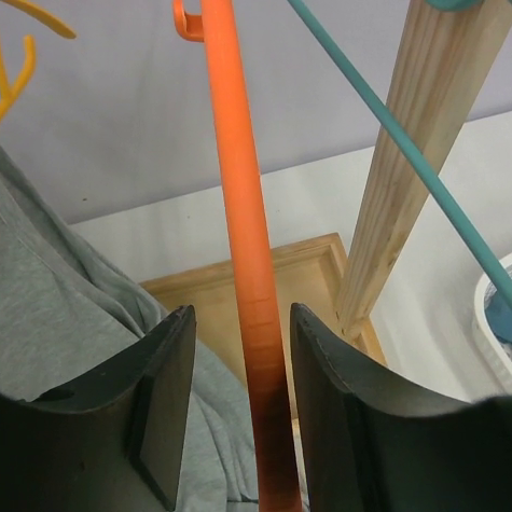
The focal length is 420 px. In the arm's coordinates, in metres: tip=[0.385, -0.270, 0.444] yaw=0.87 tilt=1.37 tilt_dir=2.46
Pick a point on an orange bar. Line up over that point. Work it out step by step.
Orange bar: pixel (249, 237)
Spot straight below the gripper: (242, 313)
Offset right in the picture ≈ 0.006 m
Offset up in the picture ≈ 0.007 m
Picture right, in the arm's axes = (cos(yaw), sin(yaw)) = (cos(0.87), sin(0.87)) = (0.645, 0.764)
Picture up, in the arm's axes = (-sin(yaw), cos(yaw)) = (-0.764, 0.645)
Move = offset right × picture right + offset up × picture up = 0.006 × (0.645, 0.764) + 0.007 × (-0.764, 0.645) = (-0.001, 0.009) m
Target = tip + move = (0.385, -0.270) + (-0.001, 0.009) = (0.384, -0.261) m
Length of the move = √((-0.001)² + 0.009²) = 0.009 m
Lined up before moving (within 0.02 m)? 0.009 < 0.02, so yes
